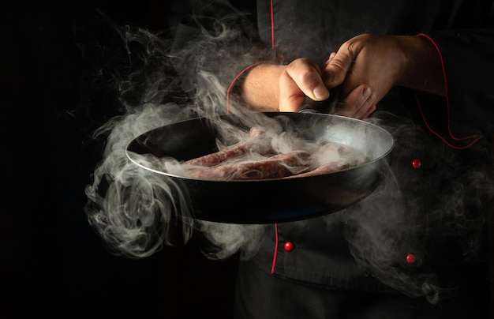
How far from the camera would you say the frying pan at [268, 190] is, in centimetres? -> 67.6
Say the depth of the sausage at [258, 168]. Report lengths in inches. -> 30.4
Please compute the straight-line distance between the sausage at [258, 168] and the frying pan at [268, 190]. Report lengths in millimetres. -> 98
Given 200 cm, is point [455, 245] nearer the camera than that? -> Yes.
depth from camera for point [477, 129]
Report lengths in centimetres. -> 99.3
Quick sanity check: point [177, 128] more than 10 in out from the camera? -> Yes.
